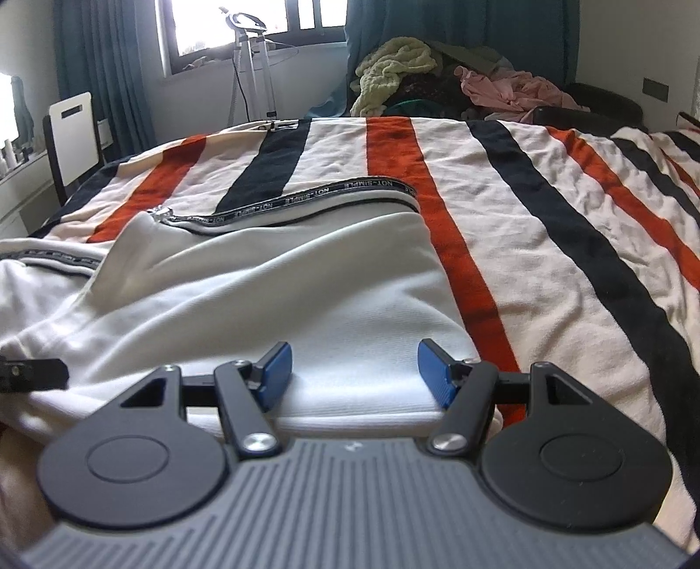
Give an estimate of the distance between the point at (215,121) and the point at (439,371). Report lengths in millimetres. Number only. 1908
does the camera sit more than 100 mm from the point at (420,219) yes
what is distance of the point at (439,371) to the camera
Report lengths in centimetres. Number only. 10.9
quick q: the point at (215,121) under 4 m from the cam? yes
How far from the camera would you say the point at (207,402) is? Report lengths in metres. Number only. 0.087
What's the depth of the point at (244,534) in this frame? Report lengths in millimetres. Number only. 34
